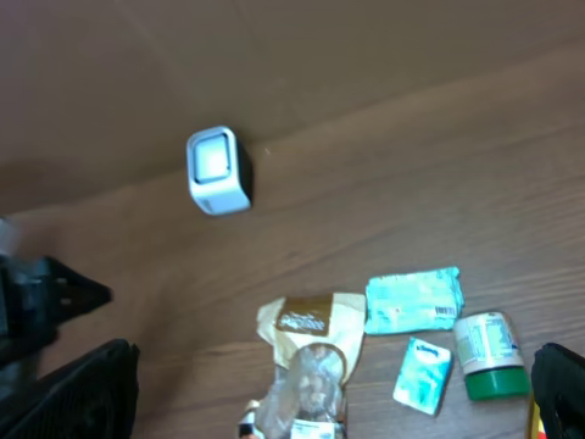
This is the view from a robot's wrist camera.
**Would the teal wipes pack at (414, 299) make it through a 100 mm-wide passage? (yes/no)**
Yes.

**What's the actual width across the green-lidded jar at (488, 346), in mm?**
60 mm.

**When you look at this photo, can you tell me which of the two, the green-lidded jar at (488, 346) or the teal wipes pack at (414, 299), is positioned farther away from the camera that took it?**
The teal wipes pack.

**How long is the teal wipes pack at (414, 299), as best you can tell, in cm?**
12.0 cm.

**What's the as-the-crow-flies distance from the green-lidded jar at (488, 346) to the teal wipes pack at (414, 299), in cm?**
11.3 cm.

